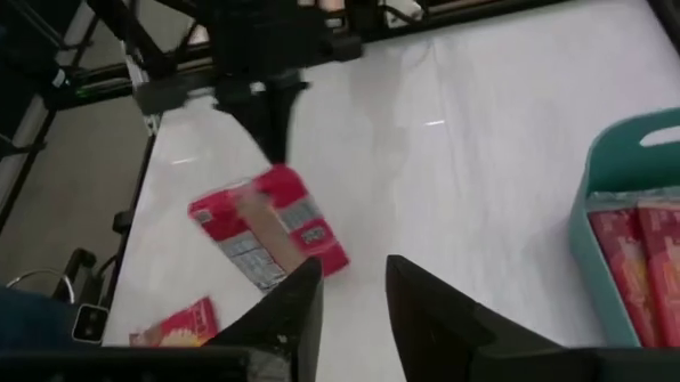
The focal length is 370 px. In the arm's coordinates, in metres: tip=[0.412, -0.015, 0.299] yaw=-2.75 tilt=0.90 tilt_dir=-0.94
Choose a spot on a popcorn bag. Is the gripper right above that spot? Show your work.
Popcorn bag: at (260, 218)
Where the gripper would land: (415, 370)
Gap right in the image ≈ -0.115 m
Gap up in the image ≈ 0.120 m
Image right, in the arm's axes = (cos(yaw), sin(yaw)) = (cos(-2.75), sin(-2.75)) = (-0.924, -0.382)
Image up, in the arm's axes = (-sin(yaw), cos(yaw)) = (0.382, -0.924)
Move = gap right × image right + gap up × image up = -0.115 × (-0.924, -0.382) + 0.120 × (0.382, -0.924) = (0.152, -0.067) m
Target = tip + move = (0.412, -0.015) + (0.152, -0.067) = (0.564, -0.082) m
Length of the move = √(0.152² + (-0.067)²) = 0.166 m
Lined up (within 0.02 m)? 0.166 ≥ 0.02, so no
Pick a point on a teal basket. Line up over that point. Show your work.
Teal basket: at (628, 167)
Where the gripper would land: (415, 370)
Gap right in the image ≈ 0.210 m
Gap up in the image ≈ 0.155 m
Image right, in the arm's axes = (cos(yaw), sin(yaw)) = (cos(-2.75), sin(-2.75)) = (-0.924, -0.382)
Image up, in the arm's axes = (-sin(yaw), cos(yaw)) = (0.382, -0.924)
Move = gap right × image right + gap up × image up = 0.210 × (-0.924, -0.382) + 0.155 × (0.382, -0.924) = (-0.135, -0.223) m
Target = tip + move = (0.412, -0.015) + (-0.135, -0.223) = (0.277, -0.238) m
Length of the move = √((-0.135)² + (-0.223)²) = 0.261 m
Lined up to begin with (within 0.02 m)? 0.261 ≥ 0.02, so no
